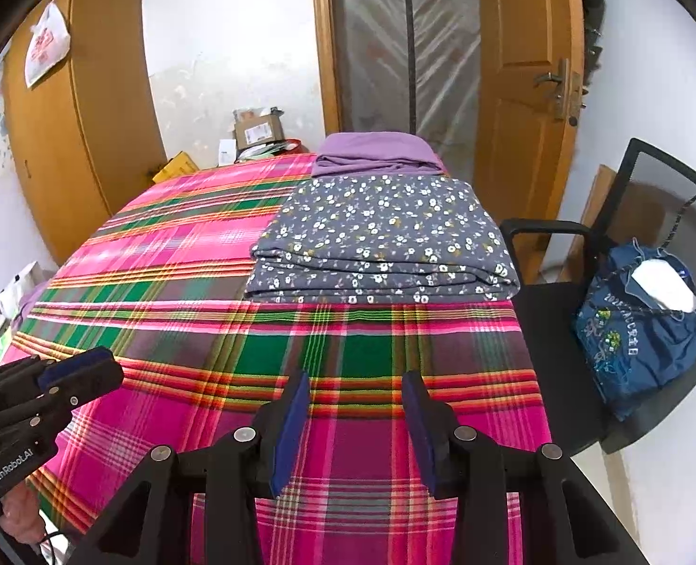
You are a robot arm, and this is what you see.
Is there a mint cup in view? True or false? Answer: false
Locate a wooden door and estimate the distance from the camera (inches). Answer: [516, 96], 33 inches
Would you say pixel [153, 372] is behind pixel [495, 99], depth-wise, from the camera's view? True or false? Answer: false
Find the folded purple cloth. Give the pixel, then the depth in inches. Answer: [374, 152], 19 inches
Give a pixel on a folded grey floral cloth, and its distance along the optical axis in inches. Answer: [383, 242], 10 inches
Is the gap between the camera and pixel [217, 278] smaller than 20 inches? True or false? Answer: true
